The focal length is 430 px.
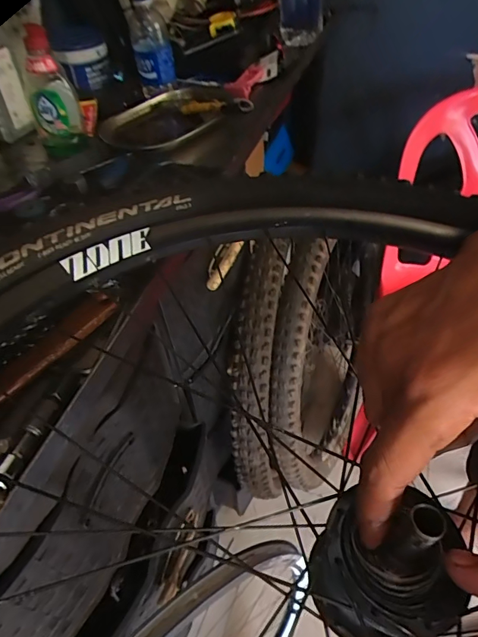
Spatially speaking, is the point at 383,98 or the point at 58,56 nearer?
the point at 58,56

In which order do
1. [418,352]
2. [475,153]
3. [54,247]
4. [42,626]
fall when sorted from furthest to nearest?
[475,153] > [42,626] > [54,247] > [418,352]

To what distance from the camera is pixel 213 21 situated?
32.11 inches

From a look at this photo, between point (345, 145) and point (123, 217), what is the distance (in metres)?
1.117

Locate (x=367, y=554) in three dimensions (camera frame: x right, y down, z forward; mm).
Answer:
(63, 115, 209)

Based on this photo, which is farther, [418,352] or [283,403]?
[283,403]

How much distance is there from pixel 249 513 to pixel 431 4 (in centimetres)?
139.2

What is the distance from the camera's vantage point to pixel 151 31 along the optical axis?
2.301ft

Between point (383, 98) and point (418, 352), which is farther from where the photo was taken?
point (383, 98)

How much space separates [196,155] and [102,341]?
1.299 ft

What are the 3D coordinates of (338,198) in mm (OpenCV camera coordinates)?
(102, -123, 437)

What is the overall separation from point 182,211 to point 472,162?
78.6 centimetres

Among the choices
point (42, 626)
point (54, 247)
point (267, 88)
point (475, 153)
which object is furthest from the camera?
point (475, 153)

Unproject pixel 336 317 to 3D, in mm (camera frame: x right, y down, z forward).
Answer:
(236, -2, 1028)

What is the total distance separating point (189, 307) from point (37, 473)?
311 millimetres

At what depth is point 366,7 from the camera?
102.1 cm

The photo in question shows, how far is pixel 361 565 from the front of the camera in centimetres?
20.3

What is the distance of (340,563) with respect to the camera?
20.0cm

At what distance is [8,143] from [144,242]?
451 mm

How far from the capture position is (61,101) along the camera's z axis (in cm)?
60.2

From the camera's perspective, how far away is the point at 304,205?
432 mm

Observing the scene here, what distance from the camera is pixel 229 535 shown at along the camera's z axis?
106.1cm

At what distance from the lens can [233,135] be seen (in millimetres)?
692
